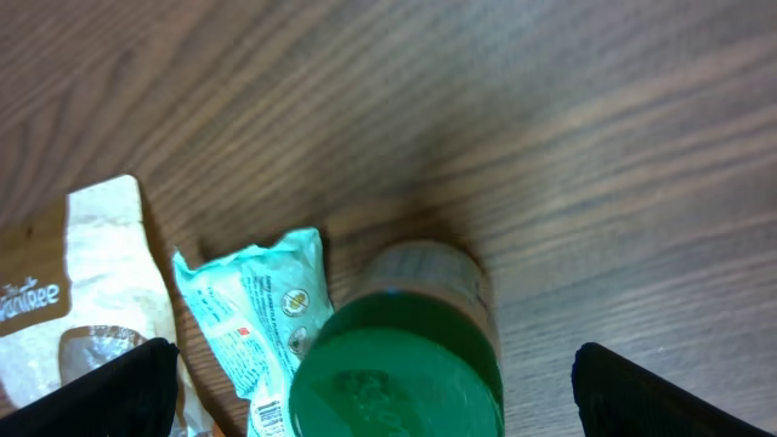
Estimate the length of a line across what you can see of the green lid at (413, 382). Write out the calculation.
True span ≈ 5.6 cm
Edge pixels: (294, 382), (482, 382)
Span in the image = 482 - 294 = 188 px
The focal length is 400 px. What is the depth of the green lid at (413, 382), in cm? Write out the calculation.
Depth = focal length × true span / span in the image = 400 × 5.6 / 188 = 11.9 cm
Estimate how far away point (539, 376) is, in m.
0.19
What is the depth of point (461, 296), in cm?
13.8
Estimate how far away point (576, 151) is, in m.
0.17
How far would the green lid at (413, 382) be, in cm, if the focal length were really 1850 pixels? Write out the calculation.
Depth = focal length × true span / span in the image = 1850 × 5.6 / 188 = 55.1 cm
